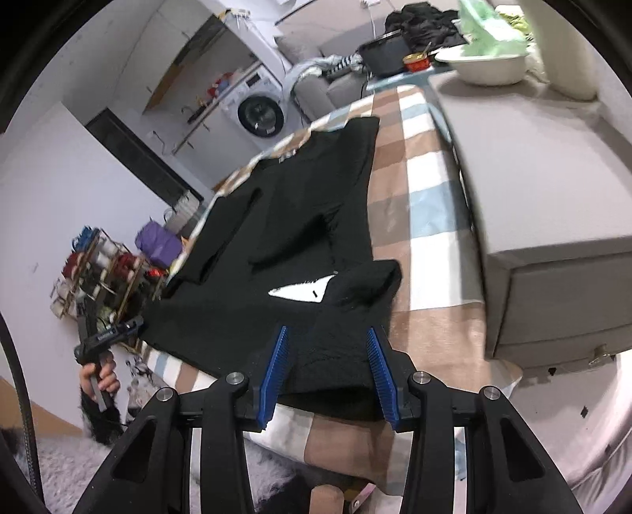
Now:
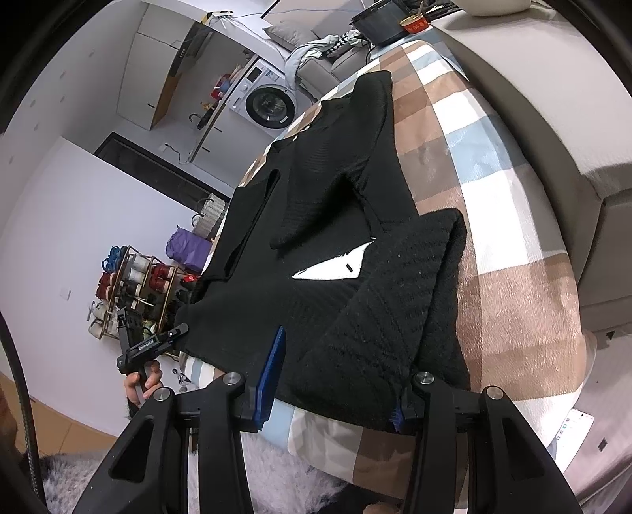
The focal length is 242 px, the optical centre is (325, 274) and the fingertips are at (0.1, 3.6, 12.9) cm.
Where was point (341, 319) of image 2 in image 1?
[312, 333]
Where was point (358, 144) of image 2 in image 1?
[337, 185]
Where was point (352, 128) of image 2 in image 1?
[335, 169]
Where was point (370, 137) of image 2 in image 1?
[348, 181]
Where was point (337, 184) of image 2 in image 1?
[313, 221]
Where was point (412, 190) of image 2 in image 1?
[372, 237]
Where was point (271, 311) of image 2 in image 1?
[245, 317]
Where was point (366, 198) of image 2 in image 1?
[335, 237]
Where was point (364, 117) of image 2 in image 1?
[346, 162]
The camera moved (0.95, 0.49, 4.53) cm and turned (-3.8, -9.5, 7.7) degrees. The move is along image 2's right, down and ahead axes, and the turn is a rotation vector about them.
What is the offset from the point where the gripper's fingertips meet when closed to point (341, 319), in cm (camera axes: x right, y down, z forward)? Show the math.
Same point in image 1: (312, 333)
Lens distortion: too large to triangulate
Estimated depth ≈ 11.2 cm
Right of the camera = (x − centre x) × depth ÷ focal length = (341 − 325) × 11.2 ÷ 242 = 0.7 cm
Down from the camera = (y − centre y) × depth ÷ focal length = (319 − 274) × 11.2 ÷ 242 = 2.1 cm
From the fingertips = (right, down, depth) − fingertips = (0.7, 2.1, 11.2) − (0.1, 3.6, 12.9) = (0.6, -1.5, -1.7) cm
Would the fingertips close on that exact spot? no
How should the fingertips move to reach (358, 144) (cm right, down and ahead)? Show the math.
Same point in image 1: (337, 185)
Lens distortion: too large to triangulate
Estimated depth ≈ 22.8 cm
Right of the camera ≈ 3.6 cm
Down from the camera ≈ -13.8 cm
From the fingertips = (right, down, depth) − fingertips = (3.6, -13.8, 22.8) − (0.1, 3.6, 12.9) = (3.5, -17.4, 9.9) cm
Would the fingertips close on that exact spot? no
